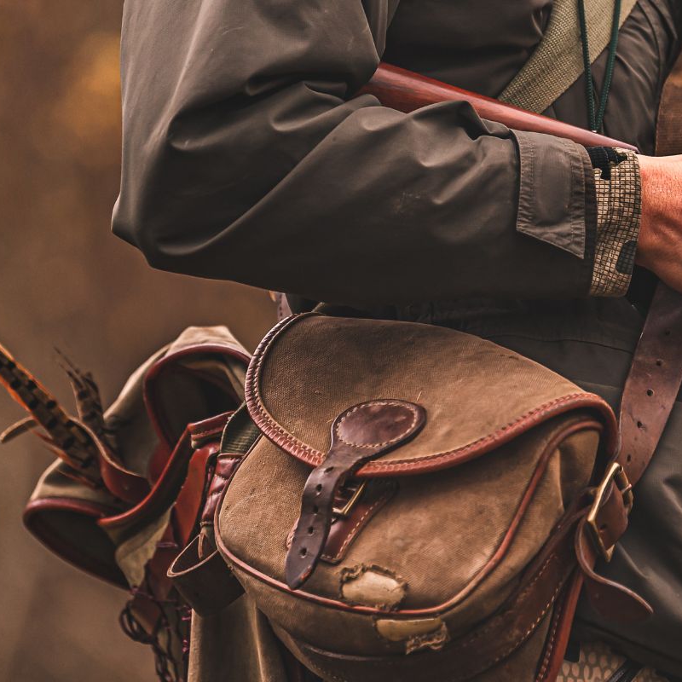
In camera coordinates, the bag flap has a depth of 1.37 meters.
